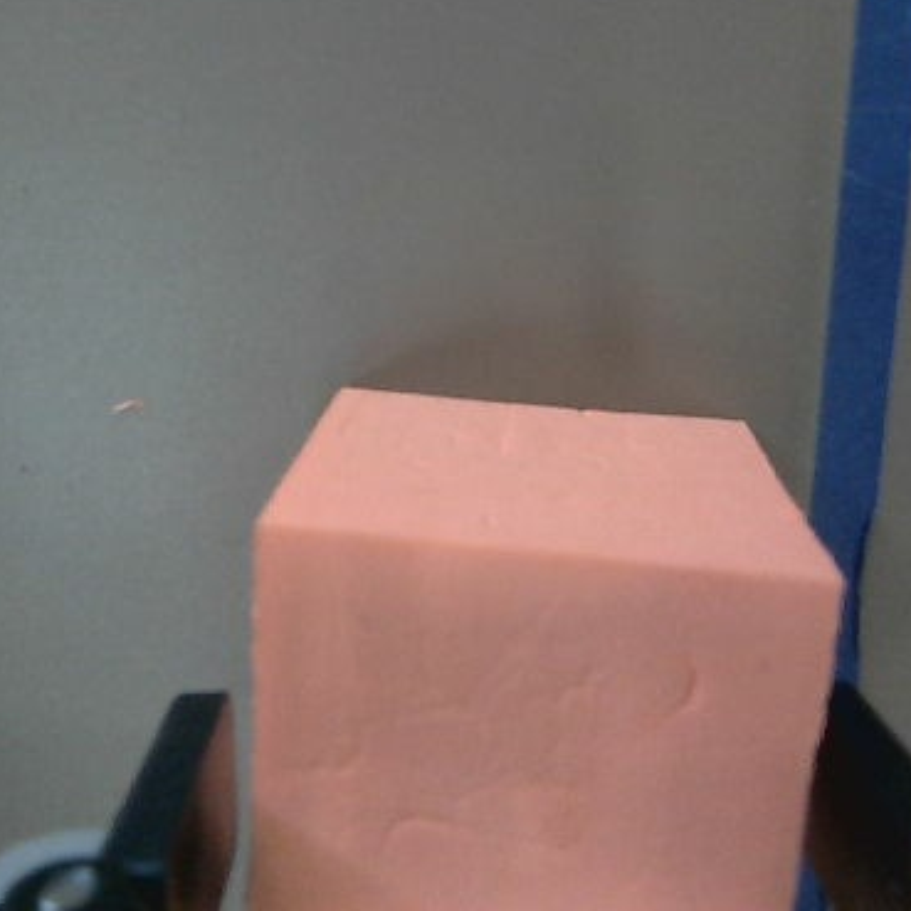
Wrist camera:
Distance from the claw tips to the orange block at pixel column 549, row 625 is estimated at 0.052 meters.
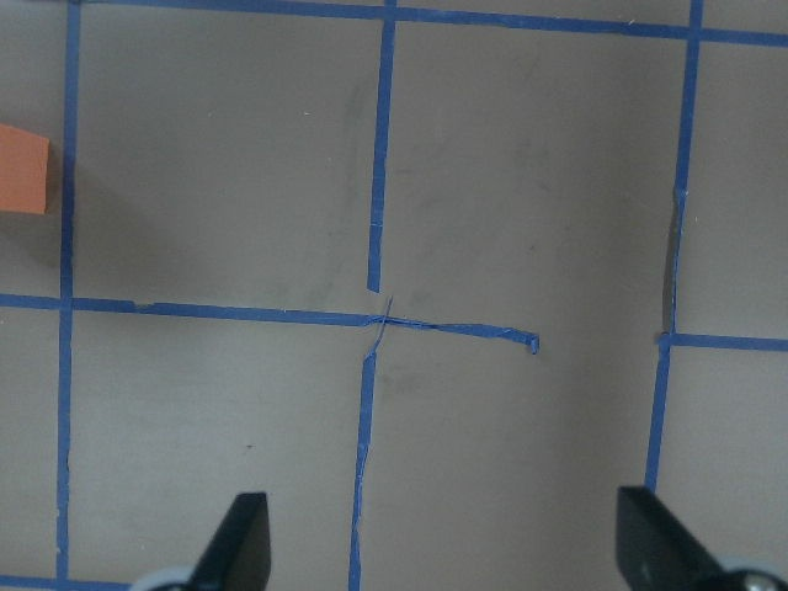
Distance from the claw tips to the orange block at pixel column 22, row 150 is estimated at 0.413 meters.
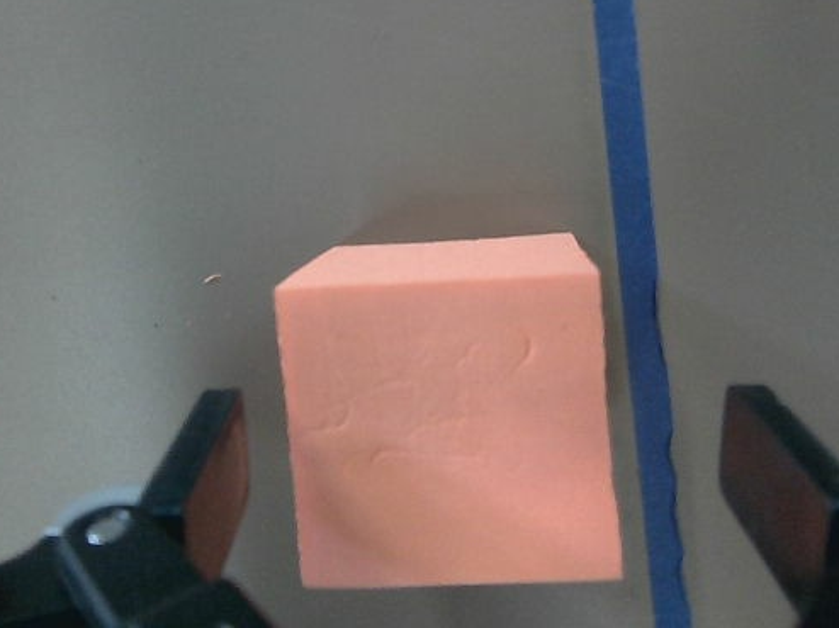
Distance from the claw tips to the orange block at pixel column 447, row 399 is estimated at 0.014 meters.
